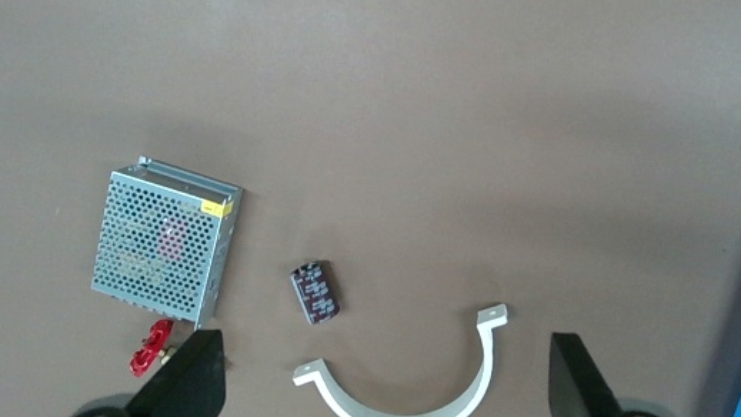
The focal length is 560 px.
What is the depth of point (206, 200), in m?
0.45
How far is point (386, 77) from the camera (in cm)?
46.2
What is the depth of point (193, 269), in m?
0.47
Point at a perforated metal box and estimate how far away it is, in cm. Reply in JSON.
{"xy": [170, 214], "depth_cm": 45.7}
